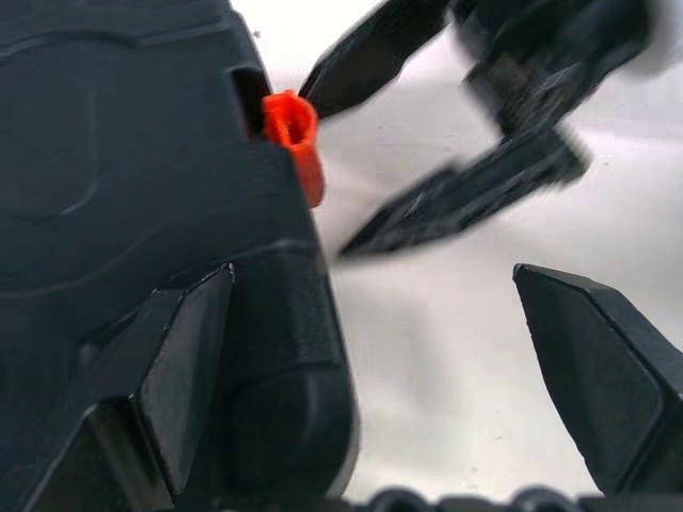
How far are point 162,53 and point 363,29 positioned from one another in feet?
0.24

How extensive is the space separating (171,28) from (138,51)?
0.63 inches

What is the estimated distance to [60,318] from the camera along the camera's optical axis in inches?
3.84

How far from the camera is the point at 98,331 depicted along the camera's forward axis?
0.10m

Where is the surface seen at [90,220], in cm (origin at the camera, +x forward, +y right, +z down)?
(11.1, -6.7, -1.0)

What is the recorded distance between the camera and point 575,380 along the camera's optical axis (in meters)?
0.08

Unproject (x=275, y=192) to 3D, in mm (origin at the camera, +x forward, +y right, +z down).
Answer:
(114, -18, -18)

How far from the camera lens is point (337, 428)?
87 millimetres

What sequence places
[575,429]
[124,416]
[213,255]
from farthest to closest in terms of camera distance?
1. [213,255]
2. [575,429]
3. [124,416]

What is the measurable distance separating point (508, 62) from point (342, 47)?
0.07 metres

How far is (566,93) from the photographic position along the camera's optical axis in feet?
0.39

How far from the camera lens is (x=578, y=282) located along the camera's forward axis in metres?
0.08

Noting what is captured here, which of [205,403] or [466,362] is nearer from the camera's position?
[205,403]

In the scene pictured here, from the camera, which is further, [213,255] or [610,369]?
[213,255]

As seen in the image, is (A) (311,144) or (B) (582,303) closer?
(B) (582,303)

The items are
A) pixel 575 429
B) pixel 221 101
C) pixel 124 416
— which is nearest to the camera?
pixel 124 416

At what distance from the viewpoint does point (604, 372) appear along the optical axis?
0.232 ft

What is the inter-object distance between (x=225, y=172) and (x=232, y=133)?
0.049 feet

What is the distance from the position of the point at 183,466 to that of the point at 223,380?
2.6 cm

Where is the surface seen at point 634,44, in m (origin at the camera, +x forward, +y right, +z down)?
(0.116, 0.082, -0.059)

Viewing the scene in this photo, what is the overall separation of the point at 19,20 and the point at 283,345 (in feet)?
0.52

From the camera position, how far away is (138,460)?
6.2 cm

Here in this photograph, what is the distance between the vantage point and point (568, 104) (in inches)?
4.83
